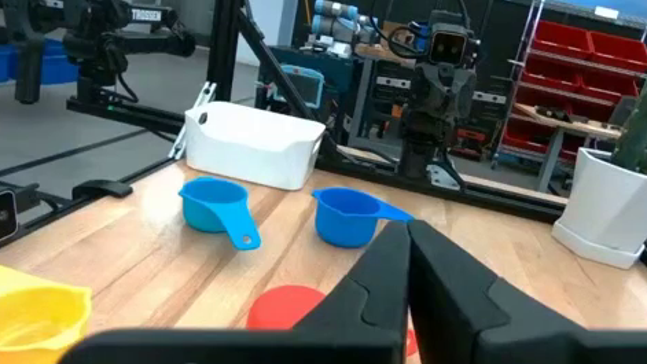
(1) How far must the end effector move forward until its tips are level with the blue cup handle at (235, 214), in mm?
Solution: Counting only the direction the gripper points, the blue cup handle at (235, 214) is ahead of the jaw tips by 308 mm.
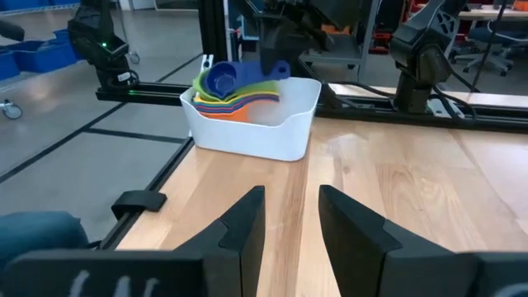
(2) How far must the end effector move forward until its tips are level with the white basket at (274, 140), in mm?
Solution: Counting only the direction the gripper points, the white basket at (274, 140) is ahead of the jaw tips by 258 mm.
